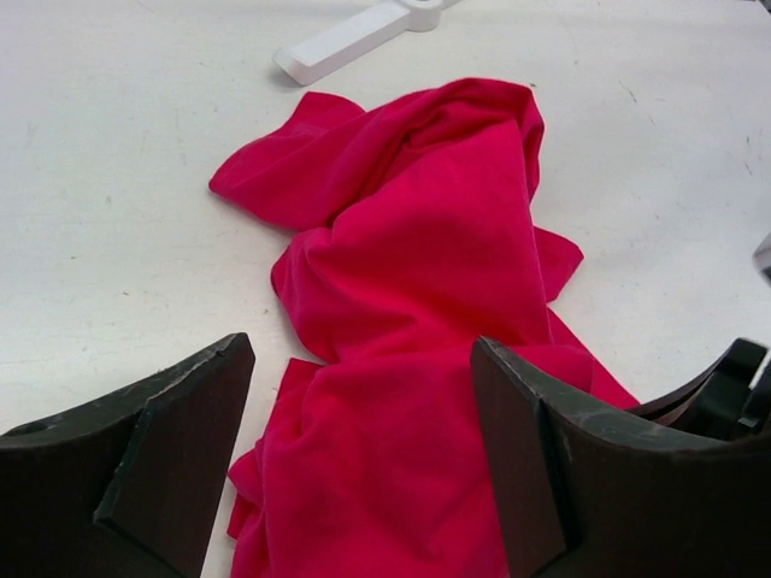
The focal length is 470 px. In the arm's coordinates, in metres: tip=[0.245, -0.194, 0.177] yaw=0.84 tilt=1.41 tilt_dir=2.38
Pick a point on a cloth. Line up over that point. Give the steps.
Cloth: pixel (416, 255)
Where the gripper would land: (328, 430)
Error right in the picture ≈ 0.041 m
Error up in the picture ≈ 0.089 m
Picture right, in the arm's axes = (cos(yaw), sin(yaw)) = (cos(0.84), sin(0.84)) = (0.667, 0.745)
Picture up, in the arm's axes = (-sin(yaw), cos(yaw)) = (-0.745, 0.667)
Move = error right * picture right + error up * picture up = 0.041 * (0.667, 0.745) + 0.089 * (-0.745, 0.667) = (-0.039, 0.090) m
Goal = tip + move = (0.245, -0.194) + (-0.039, 0.090) = (0.206, -0.104) m
Length of the move = sqrt((-0.039)^2 + 0.090^2) = 0.098 m
Lined up to begin with (within 0.02 m)? 0.098 >= 0.02, so no
